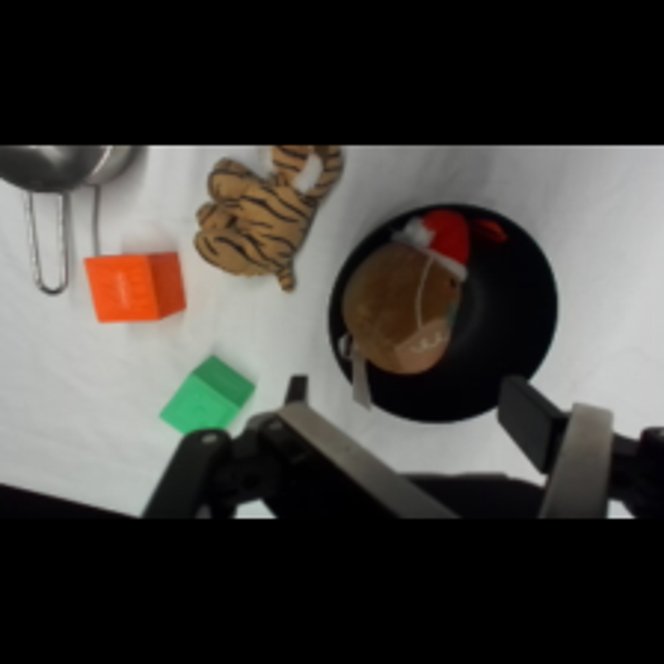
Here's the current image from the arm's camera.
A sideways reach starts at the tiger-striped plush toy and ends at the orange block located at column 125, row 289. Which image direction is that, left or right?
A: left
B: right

A: left

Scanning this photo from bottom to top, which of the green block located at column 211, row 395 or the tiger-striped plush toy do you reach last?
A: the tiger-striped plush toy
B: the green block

A: the tiger-striped plush toy

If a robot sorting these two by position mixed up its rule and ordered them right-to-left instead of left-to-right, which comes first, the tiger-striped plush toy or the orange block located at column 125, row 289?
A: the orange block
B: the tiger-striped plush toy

B: the tiger-striped plush toy

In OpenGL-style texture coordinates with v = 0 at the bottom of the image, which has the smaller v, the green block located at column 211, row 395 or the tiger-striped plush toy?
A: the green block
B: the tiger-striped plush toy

A: the green block

